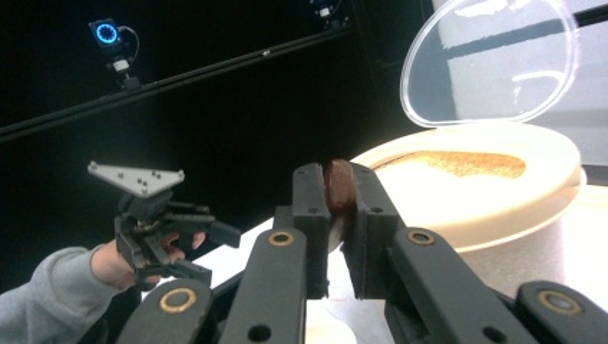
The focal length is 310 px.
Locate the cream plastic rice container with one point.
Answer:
(495, 187)

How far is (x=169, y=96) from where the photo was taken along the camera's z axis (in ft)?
3.694

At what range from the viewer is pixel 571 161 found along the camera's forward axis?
208mm

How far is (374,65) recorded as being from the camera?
1.556m

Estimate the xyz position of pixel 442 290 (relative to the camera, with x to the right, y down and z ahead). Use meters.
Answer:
(0.025, 0.021, 0.055)

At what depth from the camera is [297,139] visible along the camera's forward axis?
56.03 inches

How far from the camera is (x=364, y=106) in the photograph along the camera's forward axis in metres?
1.580

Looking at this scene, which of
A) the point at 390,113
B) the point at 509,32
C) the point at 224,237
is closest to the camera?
the point at 509,32

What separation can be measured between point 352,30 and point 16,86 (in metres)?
1.292

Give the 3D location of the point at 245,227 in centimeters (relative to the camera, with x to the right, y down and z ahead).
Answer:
(-24.8, 24.1, 134.9)

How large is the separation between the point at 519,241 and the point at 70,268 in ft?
1.486

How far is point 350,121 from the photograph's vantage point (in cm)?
155.6

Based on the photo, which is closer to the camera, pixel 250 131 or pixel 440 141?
pixel 440 141

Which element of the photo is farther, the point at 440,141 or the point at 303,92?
the point at 303,92

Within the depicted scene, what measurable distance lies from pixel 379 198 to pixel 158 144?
1.176 meters

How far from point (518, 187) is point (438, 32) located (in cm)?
20.2

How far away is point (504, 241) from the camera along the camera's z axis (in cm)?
18.5

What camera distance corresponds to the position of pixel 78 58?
0.980m
